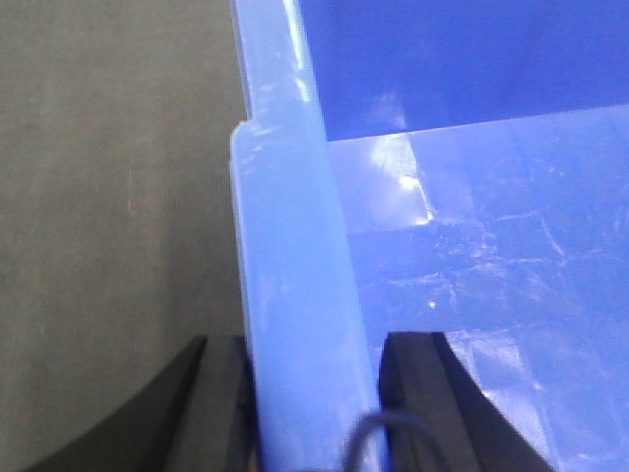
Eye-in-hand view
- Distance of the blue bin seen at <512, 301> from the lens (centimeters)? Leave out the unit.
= 27.9
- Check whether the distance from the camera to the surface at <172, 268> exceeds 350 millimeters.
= yes
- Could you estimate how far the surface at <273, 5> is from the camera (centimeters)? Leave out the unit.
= 14.1
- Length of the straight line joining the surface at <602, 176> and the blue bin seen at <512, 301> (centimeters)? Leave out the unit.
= 10.1
